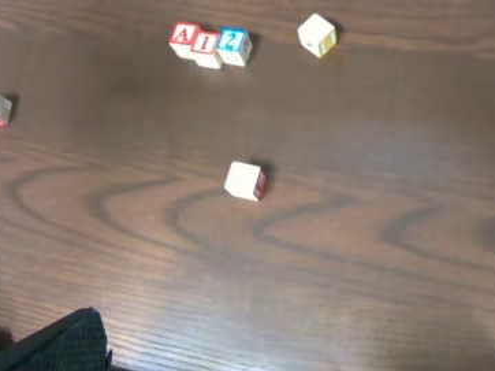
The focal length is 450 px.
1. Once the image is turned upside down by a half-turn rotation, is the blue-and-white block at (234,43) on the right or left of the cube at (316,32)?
right
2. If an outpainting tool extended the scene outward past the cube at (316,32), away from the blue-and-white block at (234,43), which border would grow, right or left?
right
